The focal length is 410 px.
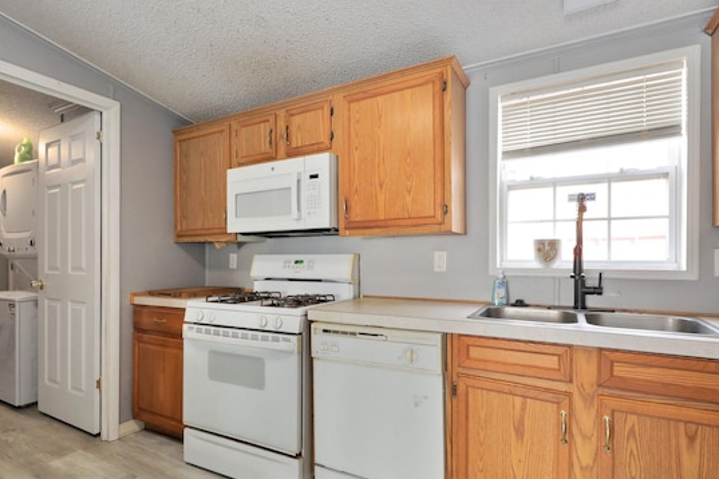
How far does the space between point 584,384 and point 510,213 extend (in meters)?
1.09

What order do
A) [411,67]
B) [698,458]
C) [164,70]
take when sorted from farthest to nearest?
1. [164,70]
2. [411,67]
3. [698,458]

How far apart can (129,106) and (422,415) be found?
2.74 metres

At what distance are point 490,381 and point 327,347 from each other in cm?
74

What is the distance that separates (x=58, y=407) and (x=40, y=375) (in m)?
0.32

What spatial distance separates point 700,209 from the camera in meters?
1.89

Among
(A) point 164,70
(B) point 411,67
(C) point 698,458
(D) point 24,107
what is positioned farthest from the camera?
(D) point 24,107

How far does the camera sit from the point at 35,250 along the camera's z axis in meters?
3.22

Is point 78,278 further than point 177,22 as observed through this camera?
Yes

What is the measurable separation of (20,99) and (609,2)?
3.96 metres

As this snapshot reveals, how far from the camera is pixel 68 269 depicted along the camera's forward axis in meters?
2.80

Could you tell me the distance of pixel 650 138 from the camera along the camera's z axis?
79.3 inches

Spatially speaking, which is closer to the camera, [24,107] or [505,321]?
[505,321]

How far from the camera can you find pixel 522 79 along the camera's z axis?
7.36 ft

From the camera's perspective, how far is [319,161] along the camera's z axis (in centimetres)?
233

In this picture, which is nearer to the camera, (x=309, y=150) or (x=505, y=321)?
(x=505, y=321)

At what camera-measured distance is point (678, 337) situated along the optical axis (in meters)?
1.34

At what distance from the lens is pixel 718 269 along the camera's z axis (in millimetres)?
1841

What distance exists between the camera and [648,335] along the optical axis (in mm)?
1379

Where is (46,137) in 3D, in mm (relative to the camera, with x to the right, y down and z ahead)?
(-2378, -775, 2981)

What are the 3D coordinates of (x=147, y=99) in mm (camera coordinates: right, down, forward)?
(-1548, -1019, 2914)

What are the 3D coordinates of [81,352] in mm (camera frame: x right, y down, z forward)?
(-1930, 784, 2702)

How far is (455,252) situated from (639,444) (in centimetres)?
121
